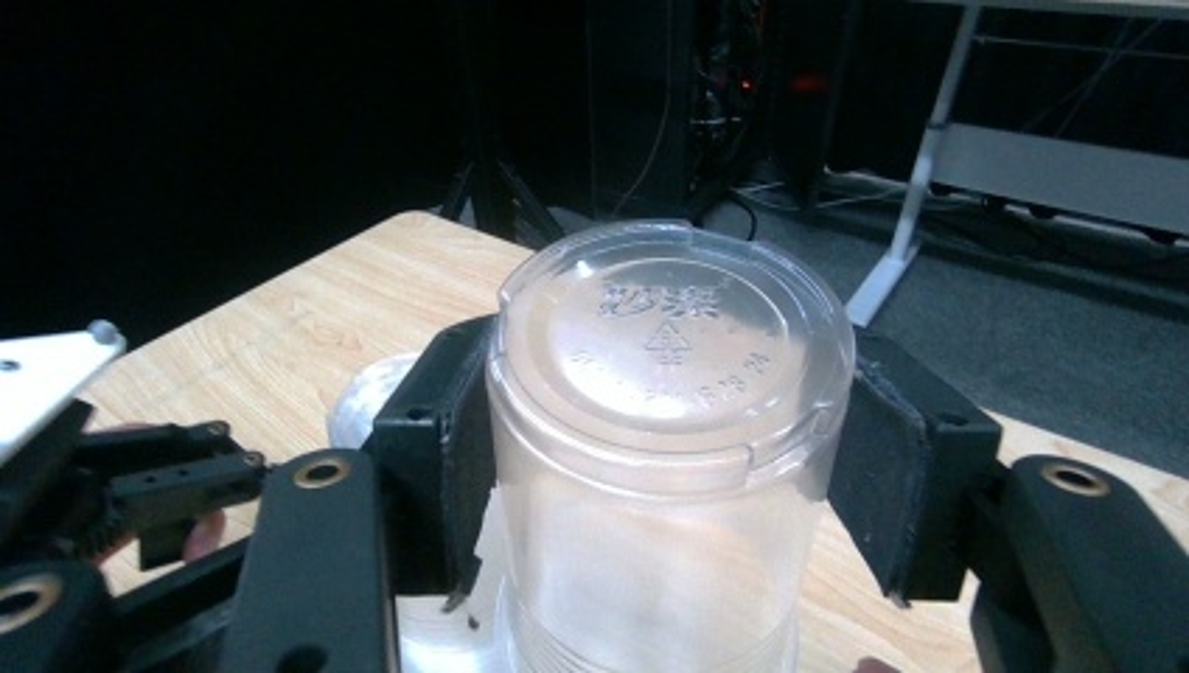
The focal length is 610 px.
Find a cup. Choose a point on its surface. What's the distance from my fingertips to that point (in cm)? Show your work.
Where the fingertips would meet: pixel (641, 371), depth ≈ 11.2 cm
Cup: pixel (671, 363), depth ≈ 8.1 cm
Ahead = object depth - fingertip depth = 8.1 - 11.2 = -3.1 cm
Right of the fingertips ≈ 0.2 cm
Down from the fingertips ≈ -0.3 cm
Straight-line distance = √(ahead² + right² + down²) = √((-3.1)² + 0.2² + (-0.3)²) = 3.1 cm
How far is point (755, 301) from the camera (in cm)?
8.8
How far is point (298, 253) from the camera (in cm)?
125.4
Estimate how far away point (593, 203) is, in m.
1.649
